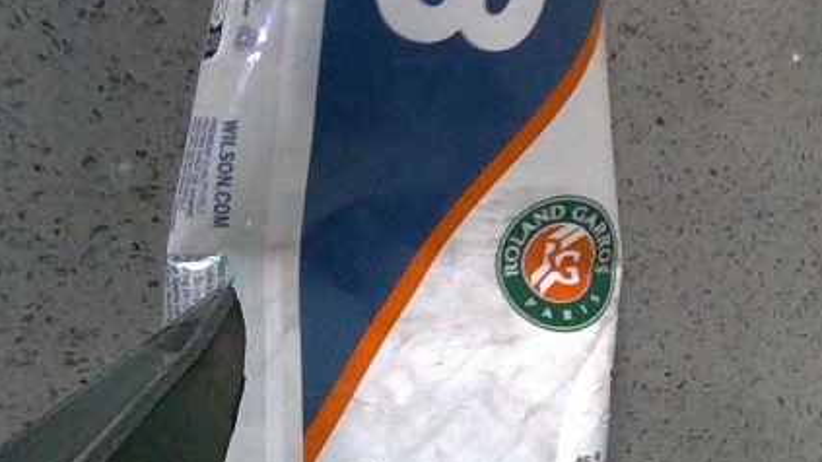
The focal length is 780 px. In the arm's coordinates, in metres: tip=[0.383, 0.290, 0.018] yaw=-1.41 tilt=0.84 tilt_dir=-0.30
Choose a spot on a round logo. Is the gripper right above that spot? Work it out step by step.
Round logo: at (560, 247)
Where the gripper would land: (437, 309)
Gap right in the image ≈ 0.024 m
Gap up in the image ≈ 0.012 m
Image right, in the arm's axes = (cos(yaw), sin(yaw)) = (cos(-1.41), sin(-1.41)) = (0.160, -0.987)
Image up, in the arm's axes = (-sin(yaw), cos(yaw)) = (0.987, 0.160)
Move = gap right × image right + gap up × image up = 0.024 × (0.160, -0.987) + 0.012 × (0.987, 0.160) = (0.016, -0.022) m
New position = tip + move = (0.383, 0.290) + (0.016, -0.022) = (0.399, 0.268) m
Distance to move = √(0.016² + (-0.022)²) = 0.027 m
Lined up (within 0.02 m)? 0.027 ≥ 0.02, so no
